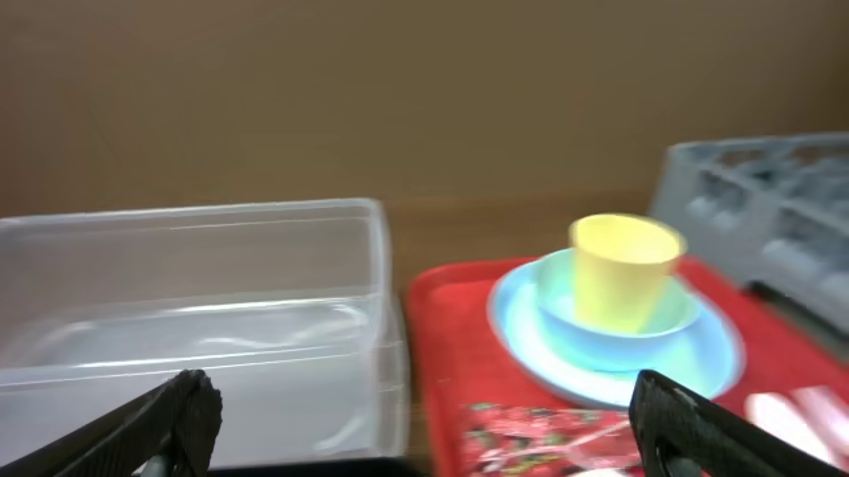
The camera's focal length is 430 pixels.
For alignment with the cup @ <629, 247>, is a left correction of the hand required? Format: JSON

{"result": false}

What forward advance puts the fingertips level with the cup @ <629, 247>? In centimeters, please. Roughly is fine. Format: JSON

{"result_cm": 23}

